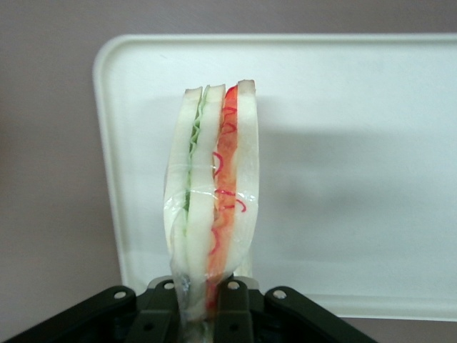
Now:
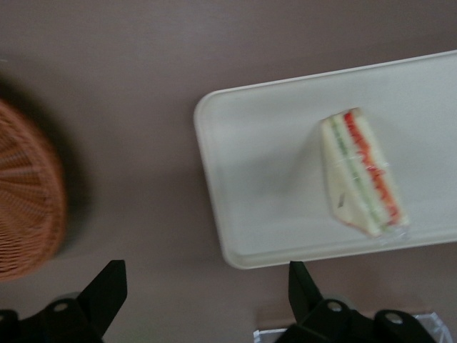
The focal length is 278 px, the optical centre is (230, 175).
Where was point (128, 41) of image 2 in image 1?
out of view
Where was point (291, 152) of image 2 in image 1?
hidden
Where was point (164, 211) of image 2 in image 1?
[51, 207]
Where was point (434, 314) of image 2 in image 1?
out of view
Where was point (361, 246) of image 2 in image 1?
hidden
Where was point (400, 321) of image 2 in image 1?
on the gripper
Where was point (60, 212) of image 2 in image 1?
out of view
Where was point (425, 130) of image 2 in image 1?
[428, 153]
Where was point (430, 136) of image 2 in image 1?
[435, 164]
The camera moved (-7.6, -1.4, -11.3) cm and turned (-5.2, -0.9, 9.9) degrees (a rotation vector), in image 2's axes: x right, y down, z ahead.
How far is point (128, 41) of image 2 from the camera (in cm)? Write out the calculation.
Match in image 1: out of view, so can't triangulate
Estimated depth ≈ 30.8 cm
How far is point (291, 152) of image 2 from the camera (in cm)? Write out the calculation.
Match in image 1: hidden, so can't triangulate
Estimated depth ≈ 35.9 cm
